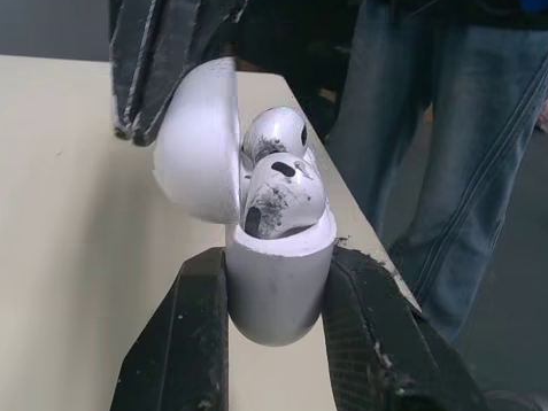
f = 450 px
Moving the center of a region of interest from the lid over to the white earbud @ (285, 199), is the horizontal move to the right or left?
right

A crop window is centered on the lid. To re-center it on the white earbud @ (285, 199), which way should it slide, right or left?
right

